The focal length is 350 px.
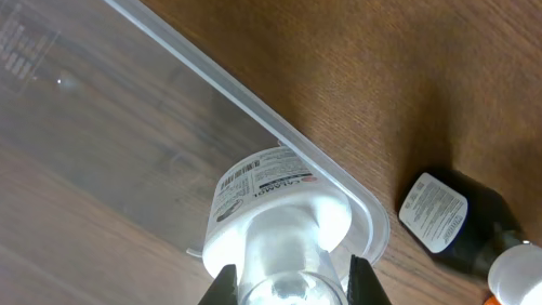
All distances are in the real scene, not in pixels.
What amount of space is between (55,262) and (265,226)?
20.4 centimetres

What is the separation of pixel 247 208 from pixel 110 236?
0.528 ft

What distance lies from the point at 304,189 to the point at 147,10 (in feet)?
0.484

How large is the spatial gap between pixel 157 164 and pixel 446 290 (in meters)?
0.236

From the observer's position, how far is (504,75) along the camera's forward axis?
0.226 m

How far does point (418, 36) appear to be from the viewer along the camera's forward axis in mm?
215

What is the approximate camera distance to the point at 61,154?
0.217 metres

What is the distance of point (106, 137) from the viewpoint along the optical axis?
21.6 cm

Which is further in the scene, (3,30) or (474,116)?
(474,116)

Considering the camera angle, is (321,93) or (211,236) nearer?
(211,236)

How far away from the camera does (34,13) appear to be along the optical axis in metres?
0.194

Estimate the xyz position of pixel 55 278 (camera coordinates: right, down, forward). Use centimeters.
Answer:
(-14.8, 8.7, 24.0)

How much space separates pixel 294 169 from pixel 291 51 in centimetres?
10.6

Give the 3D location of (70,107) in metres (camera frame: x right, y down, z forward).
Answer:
(-0.120, -0.027, 0.210)

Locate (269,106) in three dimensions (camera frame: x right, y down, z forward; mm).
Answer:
(-1, -28, 219)

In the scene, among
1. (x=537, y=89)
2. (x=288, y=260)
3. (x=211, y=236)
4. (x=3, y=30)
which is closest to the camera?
(x=288, y=260)

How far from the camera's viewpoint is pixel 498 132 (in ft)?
0.775

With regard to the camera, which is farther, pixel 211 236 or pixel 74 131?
pixel 74 131

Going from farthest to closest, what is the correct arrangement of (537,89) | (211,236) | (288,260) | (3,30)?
(537,89)
(3,30)
(211,236)
(288,260)

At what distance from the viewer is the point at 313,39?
8.27 inches

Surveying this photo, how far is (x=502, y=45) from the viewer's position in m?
0.220

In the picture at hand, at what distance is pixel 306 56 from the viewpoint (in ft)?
0.697

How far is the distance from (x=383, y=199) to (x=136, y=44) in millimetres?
187
